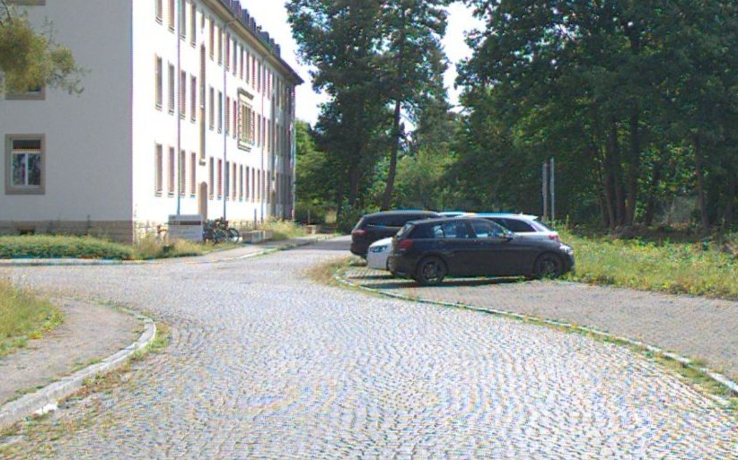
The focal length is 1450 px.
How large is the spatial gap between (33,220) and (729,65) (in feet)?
115

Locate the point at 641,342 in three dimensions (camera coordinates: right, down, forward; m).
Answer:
(3.45, 1.36, 18.23)

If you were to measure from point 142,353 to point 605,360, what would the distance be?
5154 mm

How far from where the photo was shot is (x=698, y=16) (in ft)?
223

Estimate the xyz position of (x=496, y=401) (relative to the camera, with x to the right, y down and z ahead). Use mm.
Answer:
(1053, 1350, 11963)

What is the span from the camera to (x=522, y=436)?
10.0 meters

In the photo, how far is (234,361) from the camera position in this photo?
50.9ft

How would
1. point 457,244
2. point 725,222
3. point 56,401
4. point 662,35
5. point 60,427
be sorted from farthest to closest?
1. point 725,222
2. point 662,35
3. point 457,244
4. point 56,401
5. point 60,427

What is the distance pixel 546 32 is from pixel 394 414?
215 ft

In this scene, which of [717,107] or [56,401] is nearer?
[56,401]

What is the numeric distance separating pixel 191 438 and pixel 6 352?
233 inches

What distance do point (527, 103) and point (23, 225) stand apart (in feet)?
96.2

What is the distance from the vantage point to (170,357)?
16.7m

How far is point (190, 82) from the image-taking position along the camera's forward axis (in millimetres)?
70258

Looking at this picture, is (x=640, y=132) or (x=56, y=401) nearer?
(x=56, y=401)

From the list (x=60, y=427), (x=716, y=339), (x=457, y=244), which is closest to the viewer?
(x=60, y=427)

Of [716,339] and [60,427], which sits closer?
[60,427]

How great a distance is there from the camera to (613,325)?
21.7 metres

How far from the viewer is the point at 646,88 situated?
223 ft

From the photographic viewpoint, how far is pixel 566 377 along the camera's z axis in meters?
13.8

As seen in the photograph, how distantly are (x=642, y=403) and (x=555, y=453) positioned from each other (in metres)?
2.89

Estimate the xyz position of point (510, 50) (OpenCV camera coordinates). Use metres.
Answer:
(7.49, -9.07, 76.49)

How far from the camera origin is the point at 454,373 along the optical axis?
14091 mm
